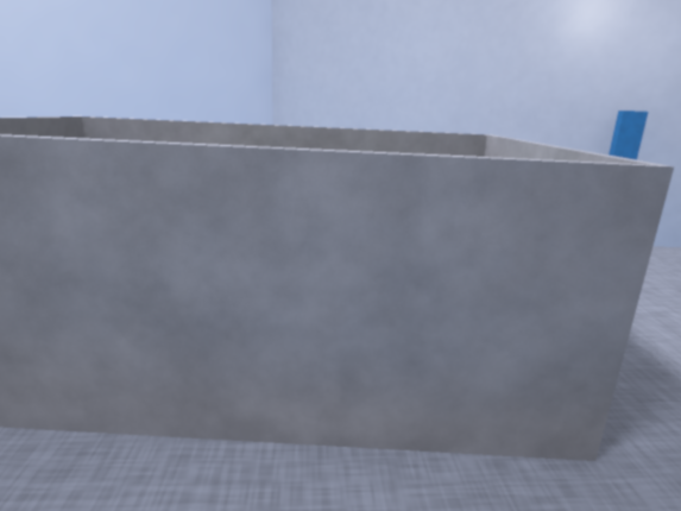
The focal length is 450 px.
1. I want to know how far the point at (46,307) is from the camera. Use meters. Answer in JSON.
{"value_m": 0.319}
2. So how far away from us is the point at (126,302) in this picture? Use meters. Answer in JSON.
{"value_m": 0.316}
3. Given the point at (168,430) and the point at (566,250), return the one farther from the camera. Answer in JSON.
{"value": "point at (168,430)"}
